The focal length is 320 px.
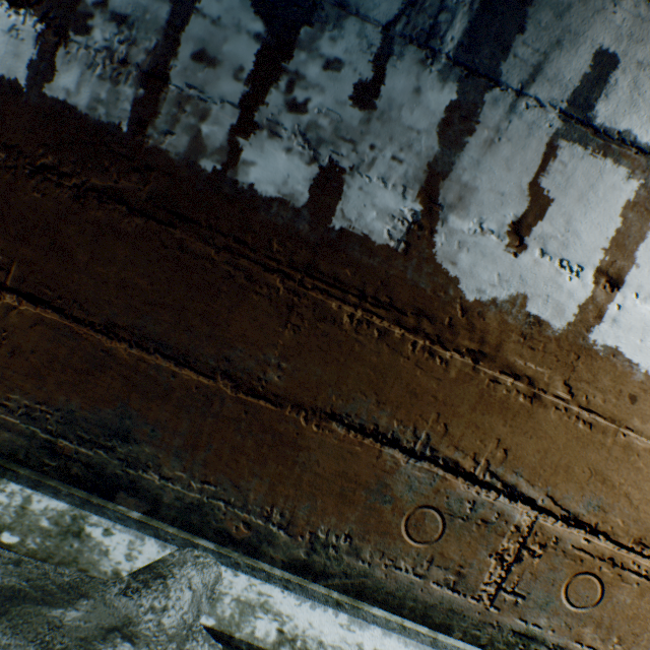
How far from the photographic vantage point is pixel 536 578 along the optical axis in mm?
938

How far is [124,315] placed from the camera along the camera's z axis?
0.86 m

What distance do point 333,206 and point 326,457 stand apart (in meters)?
0.68

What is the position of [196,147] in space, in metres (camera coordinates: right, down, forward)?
(-0.33, -0.45, 0.83)

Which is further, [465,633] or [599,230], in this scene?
[465,633]

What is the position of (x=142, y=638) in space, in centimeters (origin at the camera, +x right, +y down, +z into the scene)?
(-43, 74, 76)

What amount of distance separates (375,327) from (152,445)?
69 cm

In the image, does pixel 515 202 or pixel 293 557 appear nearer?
pixel 515 202

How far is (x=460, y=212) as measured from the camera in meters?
0.85

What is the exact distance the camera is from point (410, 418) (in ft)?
2.93

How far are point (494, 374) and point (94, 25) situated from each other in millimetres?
1348

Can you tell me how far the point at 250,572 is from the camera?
2.97 feet

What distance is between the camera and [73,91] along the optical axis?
0.81 metres

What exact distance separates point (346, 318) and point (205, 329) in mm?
378

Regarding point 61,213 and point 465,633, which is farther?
point 465,633

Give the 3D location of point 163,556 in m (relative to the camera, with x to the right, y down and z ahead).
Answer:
(-0.44, 0.63, 0.88)

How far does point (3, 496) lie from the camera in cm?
86

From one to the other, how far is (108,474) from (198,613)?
434 mm

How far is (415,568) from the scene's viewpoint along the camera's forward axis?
0.93 m

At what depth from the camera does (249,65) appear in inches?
31.9

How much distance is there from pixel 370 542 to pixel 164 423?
0.67 metres
